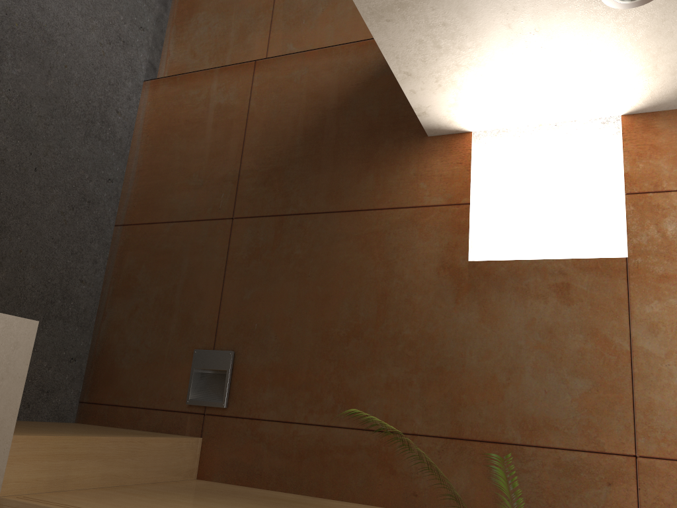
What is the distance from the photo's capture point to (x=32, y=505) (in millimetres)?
1725

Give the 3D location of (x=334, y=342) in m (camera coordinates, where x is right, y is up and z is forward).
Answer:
(-0.02, -0.39, 2.59)

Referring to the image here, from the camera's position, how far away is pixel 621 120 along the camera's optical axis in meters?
2.40

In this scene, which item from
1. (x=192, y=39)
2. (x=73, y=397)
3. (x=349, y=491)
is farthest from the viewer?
(x=192, y=39)

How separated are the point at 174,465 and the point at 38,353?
0.92m

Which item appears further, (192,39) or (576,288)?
(192,39)

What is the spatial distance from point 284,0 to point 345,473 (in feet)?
8.59

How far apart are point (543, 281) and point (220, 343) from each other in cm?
150

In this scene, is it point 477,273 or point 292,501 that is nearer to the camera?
point 292,501

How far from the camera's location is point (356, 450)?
7.91ft

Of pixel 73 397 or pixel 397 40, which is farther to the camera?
pixel 73 397

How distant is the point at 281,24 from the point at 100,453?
2464mm

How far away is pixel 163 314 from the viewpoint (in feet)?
9.85

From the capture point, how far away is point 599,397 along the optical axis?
6.95ft

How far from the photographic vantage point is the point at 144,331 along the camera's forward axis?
3.02 metres

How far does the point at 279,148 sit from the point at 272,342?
998 mm

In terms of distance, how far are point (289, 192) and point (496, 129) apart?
1021mm

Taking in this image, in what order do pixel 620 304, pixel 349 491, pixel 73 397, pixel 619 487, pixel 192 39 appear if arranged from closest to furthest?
pixel 619 487, pixel 620 304, pixel 349 491, pixel 73 397, pixel 192 39

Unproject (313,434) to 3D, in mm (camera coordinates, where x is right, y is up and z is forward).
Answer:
(-109, -770, 2505)

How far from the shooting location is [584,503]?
204 cm

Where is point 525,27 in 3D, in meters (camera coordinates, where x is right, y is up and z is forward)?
(0.61, 0.74, 1.92)

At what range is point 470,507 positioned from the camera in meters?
2.18

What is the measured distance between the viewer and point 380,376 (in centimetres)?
246
